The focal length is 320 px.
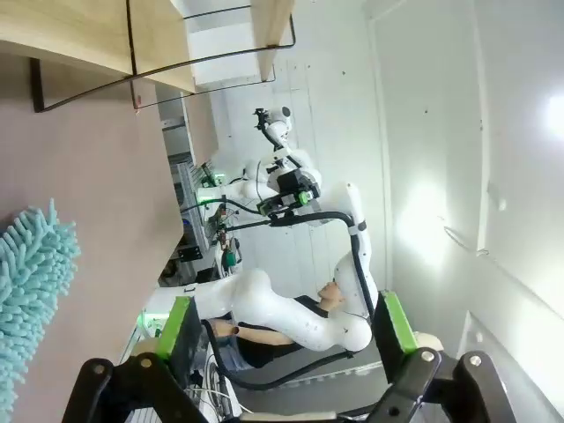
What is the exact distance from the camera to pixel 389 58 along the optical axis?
9.903ft

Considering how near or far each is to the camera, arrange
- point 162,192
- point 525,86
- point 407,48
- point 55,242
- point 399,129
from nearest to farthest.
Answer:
point 55,242
point 162,192
point 525,86
point 407,48
point 399,129

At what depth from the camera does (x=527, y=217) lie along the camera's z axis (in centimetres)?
154.7

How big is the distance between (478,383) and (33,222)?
0.40 metres

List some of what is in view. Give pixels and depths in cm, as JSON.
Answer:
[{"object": "duster", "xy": [31, 292], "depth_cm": 24.8}]

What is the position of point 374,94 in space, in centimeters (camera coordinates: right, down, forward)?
(106.0, -141.0, 342.3)

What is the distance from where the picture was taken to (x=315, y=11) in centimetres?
304.6

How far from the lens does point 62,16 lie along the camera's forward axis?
0.17 meters

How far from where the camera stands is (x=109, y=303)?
0.47m

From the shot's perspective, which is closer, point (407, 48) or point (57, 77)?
point (57, 77)

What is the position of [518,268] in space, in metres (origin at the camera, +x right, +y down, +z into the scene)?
(1.542, 0.338, 1.671)

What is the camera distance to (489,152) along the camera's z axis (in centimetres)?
183.0

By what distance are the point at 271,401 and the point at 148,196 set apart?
2910 millimetres

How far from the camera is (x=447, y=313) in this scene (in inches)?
107.14

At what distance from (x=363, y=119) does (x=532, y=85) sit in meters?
2.33

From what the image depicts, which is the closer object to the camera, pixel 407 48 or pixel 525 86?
pixel 525 86

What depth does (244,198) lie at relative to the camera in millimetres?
1992

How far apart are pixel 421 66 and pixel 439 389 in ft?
9.74
